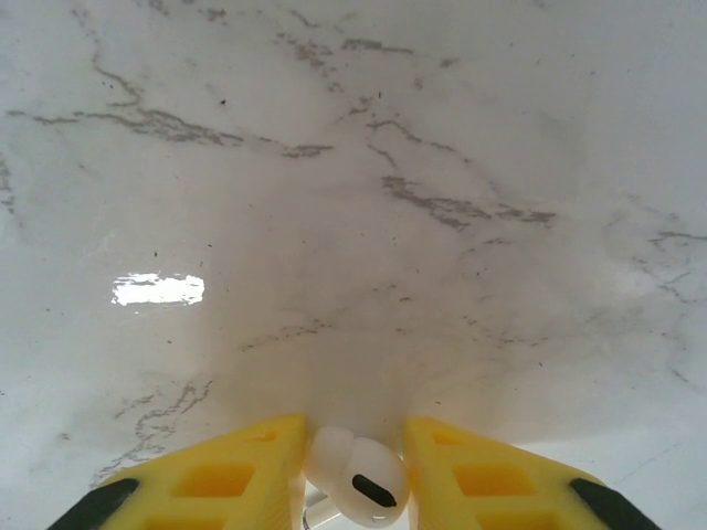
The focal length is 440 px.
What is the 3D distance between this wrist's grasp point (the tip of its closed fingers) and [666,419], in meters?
0.07

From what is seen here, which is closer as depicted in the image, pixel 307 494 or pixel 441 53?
pixel 441 53

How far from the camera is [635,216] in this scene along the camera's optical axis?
0.07m

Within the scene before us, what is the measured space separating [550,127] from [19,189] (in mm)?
84

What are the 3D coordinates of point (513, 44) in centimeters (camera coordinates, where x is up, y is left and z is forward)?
(3.2, -2.3, 6.2)

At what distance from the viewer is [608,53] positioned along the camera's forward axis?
63mm

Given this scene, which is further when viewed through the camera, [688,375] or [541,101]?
[688,375]

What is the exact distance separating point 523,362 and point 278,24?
0.07 meters

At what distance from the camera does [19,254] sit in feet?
0.24

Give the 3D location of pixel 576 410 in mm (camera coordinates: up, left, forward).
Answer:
(-30, -47, 92)

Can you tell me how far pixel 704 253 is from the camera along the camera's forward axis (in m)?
0.08

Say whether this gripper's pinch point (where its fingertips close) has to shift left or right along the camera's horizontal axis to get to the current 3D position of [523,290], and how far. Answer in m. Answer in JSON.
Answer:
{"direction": "right", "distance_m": 0.030}

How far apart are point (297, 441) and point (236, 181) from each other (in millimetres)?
48

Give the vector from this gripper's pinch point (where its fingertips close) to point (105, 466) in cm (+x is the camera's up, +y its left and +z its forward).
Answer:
(-0.8, 5.5, 0.2)

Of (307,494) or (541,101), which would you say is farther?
(307,494)

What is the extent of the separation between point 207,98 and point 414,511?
80 millimetres

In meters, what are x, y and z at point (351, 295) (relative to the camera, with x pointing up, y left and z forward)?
(-0.005, 0.000, 0.079)

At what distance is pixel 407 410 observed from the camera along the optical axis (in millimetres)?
91

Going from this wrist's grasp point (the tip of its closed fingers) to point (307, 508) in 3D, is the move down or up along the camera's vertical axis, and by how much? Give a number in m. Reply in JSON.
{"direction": "down", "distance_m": 0.021}

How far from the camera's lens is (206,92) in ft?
0.21

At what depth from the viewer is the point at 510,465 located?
69mm

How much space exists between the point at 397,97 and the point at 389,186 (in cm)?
1.3

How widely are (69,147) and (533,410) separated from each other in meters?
0.10

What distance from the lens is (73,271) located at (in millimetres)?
75

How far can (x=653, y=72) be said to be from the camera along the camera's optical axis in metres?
0.06
